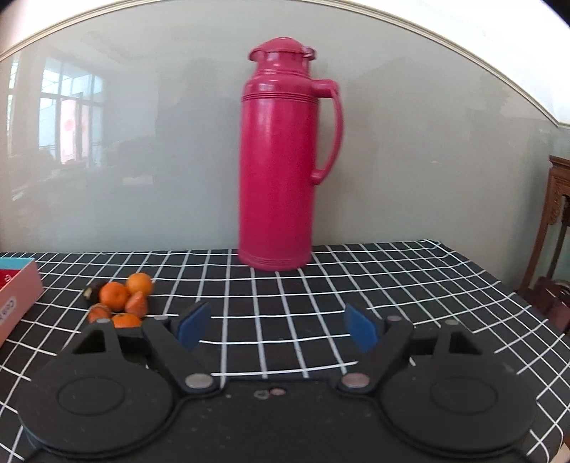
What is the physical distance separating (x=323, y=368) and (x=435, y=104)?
24.57 inches

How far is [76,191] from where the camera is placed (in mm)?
437

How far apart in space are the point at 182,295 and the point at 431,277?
0.413 m

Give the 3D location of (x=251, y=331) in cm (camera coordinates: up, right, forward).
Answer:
(-10.1, -3.1, 29.1)

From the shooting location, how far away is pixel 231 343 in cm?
26.9

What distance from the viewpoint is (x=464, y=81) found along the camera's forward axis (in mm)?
483

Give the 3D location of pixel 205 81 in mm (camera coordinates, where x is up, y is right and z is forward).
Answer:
(301, -137, 419)

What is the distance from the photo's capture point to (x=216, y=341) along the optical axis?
26.9cm

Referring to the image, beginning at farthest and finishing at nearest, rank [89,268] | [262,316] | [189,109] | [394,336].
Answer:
[189,109] → [89,268] → [262,316] → [394,336]

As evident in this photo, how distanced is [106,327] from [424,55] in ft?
2.409

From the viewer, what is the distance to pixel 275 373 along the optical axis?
0.232 m

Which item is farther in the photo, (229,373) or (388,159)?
(388,159)

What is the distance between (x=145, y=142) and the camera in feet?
1.438

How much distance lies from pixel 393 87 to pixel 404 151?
150mm

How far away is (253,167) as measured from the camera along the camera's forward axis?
1.304ft

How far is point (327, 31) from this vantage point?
41.1 centimetres

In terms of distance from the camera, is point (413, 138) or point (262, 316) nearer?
point (262, 316)

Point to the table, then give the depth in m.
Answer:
(392,285), 0.394 m
